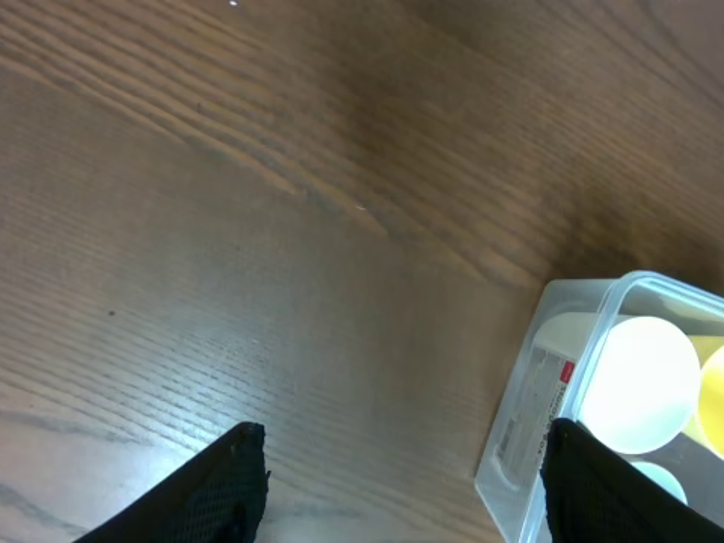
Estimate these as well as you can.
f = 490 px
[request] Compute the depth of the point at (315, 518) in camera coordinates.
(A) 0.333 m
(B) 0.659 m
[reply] (A)
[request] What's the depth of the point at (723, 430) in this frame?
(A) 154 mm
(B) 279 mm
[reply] (B)
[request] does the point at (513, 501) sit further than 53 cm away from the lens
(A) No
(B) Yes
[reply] (A)
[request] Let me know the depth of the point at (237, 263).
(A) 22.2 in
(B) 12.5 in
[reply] (B)
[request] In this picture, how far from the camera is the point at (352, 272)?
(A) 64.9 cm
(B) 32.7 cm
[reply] (B)
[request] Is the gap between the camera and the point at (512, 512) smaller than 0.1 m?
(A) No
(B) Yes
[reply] (A)
